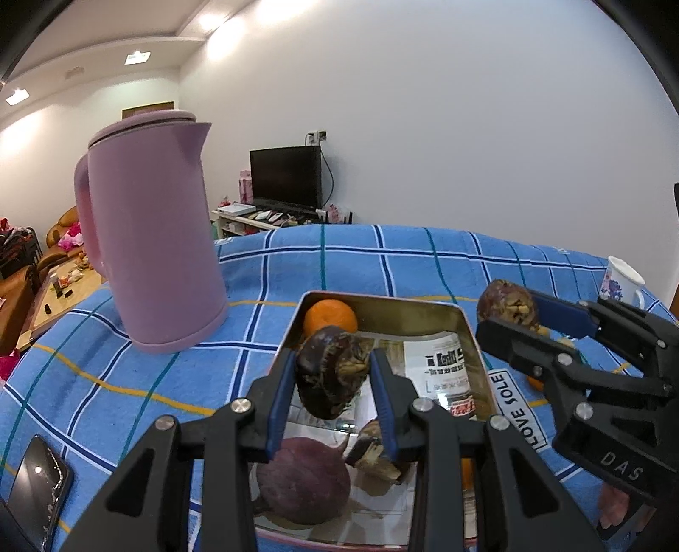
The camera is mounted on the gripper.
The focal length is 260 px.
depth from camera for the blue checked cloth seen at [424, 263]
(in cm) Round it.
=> 33 cm
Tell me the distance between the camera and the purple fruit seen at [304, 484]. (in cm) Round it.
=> 9 cm
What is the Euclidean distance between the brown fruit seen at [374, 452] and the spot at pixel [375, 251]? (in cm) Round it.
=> 26 cm
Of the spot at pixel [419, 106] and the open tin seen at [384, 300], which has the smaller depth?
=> the open tin seen at [384, 300]
